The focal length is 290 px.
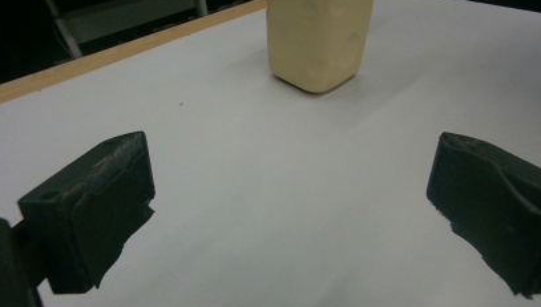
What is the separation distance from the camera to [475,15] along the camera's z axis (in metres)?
0.433

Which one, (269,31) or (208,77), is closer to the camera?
(269,31)

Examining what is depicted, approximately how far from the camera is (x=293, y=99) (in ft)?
0.964

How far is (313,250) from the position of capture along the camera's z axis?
177mm

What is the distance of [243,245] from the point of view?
181mm

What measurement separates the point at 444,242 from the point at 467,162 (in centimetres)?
13.8

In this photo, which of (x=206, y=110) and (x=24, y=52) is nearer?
(x=206, y=110)

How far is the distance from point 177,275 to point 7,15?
151.3 cm

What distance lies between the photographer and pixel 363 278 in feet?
0.540

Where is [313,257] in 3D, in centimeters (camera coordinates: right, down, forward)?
(2.6, 6.3, 17.4)

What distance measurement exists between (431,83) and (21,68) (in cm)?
159.0

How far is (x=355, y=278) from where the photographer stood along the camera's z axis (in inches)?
6.48

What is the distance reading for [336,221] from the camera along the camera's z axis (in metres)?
0.192

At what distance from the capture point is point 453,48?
14.26 inches

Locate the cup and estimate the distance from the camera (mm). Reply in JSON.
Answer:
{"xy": [318, 37], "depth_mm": 249}

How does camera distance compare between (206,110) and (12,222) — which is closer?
(12,222)

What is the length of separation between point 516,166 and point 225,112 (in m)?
0.244

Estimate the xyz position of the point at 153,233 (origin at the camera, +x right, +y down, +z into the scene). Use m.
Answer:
(-0.077, 0.053, 0.189)
